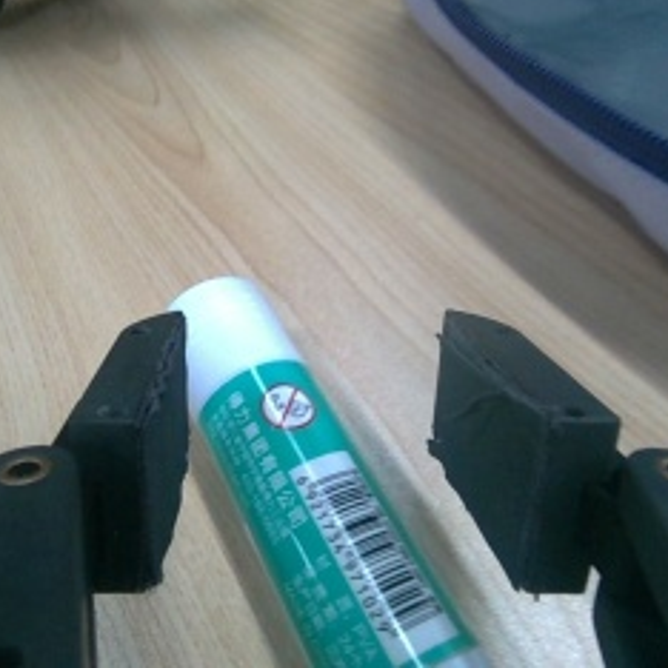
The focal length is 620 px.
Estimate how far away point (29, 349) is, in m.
0.162
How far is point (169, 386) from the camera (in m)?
0.081
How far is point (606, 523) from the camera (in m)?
0.069
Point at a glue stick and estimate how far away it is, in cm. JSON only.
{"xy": [375, 615], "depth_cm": 8.9}
